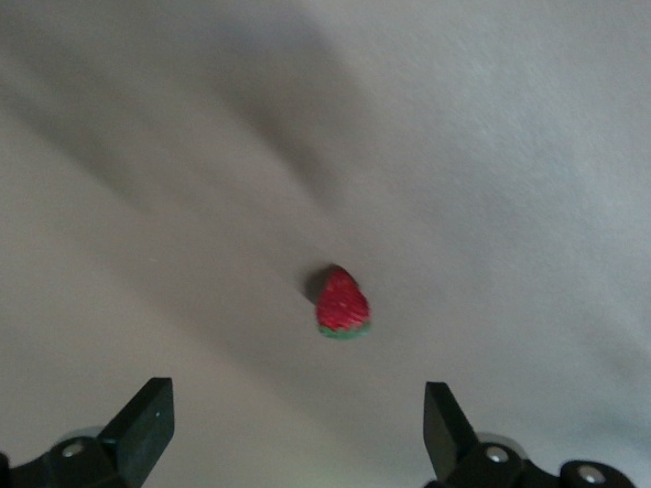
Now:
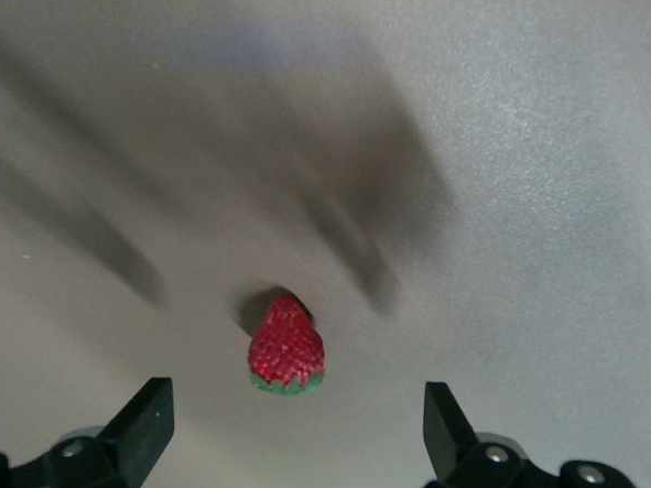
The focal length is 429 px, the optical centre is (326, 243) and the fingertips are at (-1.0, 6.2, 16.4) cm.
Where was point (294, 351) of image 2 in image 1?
[350, 307]
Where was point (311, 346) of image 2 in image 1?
[360, 303]
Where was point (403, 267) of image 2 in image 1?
[419, 242]
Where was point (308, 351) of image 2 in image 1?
[359, 307]
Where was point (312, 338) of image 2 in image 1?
[360, 298]
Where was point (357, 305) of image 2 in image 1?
[388, 273]
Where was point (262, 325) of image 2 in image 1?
[324, 292]
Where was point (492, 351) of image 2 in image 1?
[490, 299]
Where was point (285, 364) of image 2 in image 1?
[345, 316]
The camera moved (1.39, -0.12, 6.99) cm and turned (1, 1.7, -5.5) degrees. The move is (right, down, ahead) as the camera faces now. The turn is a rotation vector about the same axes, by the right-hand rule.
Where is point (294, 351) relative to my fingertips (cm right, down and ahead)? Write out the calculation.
Match in image 1: (350, 307)
Lens distortion: small
With the camera's turn undone = (350, 307) rotated by (-1, -1.7, 5.5) degrees = (331, 316)
Disparity in x = 331 - 294 = 37 px
Pixels from centre = 331 - 326 = 5 px
Depth = (focal length · move right - pixels from centre · move ahead) / disparity = (429 · 1.39 - 5 · 6.99) / 37 = (596.31 - 34.95) / 37 = 561.36 / 37 = 15.2 cm
Right of the camera = (x - centre x) · depth / focal length = (294 - 326) · 15.2 / 429 = -1.1 cm
Down from the camera = (y - centre y) · depth / focal length = (351 - 243) · 15.2 / 429 = 3.8 cm
From the fingertips = (right, down, depth) - fingertips = (-1.1, 3.8, 15.2) - (-1.0, 6.2, 16.4) = (-0.1, -2.4, -1.2) cm
Between the fingers? no
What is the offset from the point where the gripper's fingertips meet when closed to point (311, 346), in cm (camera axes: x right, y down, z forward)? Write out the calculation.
Match in image 1: (360, 303)
Lens distortion: small
With the camera's turn undone = (360, 303) rotated by (-1, -1.7, 5.5) degrees = (341, 313)
Disparity in y = 313 - 346 = -33 px
Pixels from centre = 313 - 243 = 70 px
Depth = (focal length · move down - pixels from centre · move ahead) / disparity = (429 · (-0.12) - 70 · 6.99) / (-33) = (-51.48 - 489.3) / (-33) = -540.78 / (-33) = 16.4 cm
Right of the camera = (x - centre x) · depth / focal length = (311 - 326) · 16.4 / 429 = -0.6 cm
Down from the camera = (y - centre y) · depth / focal length = (346 - 243) · 16.4 / 429 = 3.9 cm
From the fingertips = (right, down, depth) - fingertips = (-0.6, 3.9, 16.4) - (-1.0, 6.2, 16.4) = (0.4, -2.3, 0.0) cm
Between the fingers? no
